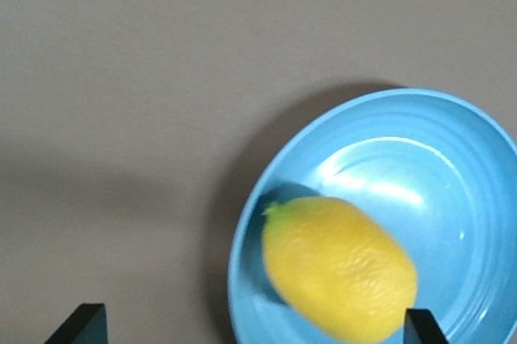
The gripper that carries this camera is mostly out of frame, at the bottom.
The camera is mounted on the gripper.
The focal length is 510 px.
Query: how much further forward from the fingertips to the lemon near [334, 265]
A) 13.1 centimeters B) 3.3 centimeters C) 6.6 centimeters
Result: C
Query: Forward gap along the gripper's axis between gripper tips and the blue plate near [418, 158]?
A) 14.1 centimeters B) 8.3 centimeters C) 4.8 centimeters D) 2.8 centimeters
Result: A
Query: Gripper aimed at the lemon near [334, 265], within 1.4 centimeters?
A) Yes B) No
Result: B
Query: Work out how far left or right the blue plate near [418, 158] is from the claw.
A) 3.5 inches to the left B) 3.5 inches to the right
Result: B
